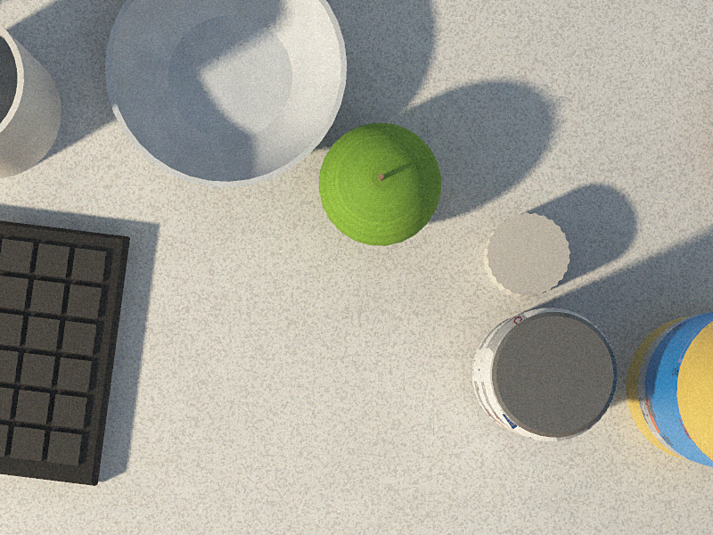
Need depth of the surface at (587, 61) from the camera. Report lengths in millimeters. Digits only.
958
The bowl at (225, 84) — depth? Report lengths in millimeters. Digits only.
953
What's the camera's distance to the cap at (526, 255)? Report lengths in millimeters. Digits only.
925
